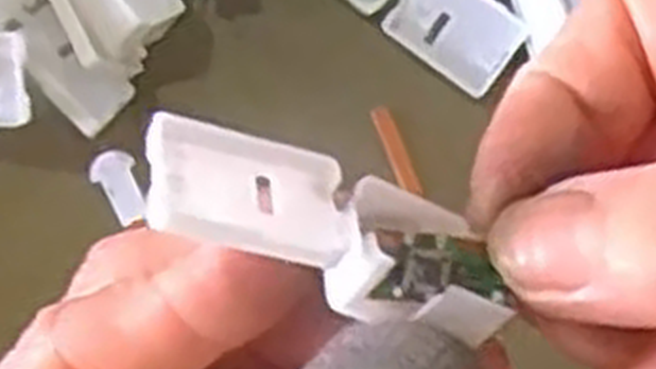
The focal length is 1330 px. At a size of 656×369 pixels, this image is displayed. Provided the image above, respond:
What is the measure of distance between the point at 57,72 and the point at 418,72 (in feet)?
0.26

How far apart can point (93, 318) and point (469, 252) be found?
2.11 inches

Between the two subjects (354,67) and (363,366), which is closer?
(363,366)

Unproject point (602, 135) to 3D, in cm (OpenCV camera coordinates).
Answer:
(4.0, -0.7, 19.3)

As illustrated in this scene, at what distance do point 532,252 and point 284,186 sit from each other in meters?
0.04

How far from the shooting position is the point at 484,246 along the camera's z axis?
18.4 cm

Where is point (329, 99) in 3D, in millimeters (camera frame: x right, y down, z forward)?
(0, -19, 297)

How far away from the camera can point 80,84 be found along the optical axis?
282 millimetres

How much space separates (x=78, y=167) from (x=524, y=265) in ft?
0.45

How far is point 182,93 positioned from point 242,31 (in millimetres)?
20

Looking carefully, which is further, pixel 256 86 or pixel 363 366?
pixel 256 86

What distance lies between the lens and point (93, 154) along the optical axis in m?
0.29

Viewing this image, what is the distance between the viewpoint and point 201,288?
7.23 inches

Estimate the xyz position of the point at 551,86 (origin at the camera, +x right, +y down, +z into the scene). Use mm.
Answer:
(32, -14, 191)

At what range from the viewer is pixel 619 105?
7.61 inches

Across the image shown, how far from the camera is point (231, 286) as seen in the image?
0.606ft

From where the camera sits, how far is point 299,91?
298 mm

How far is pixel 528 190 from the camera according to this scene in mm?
185

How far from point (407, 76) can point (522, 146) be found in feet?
0.37

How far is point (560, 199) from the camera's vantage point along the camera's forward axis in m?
0.18
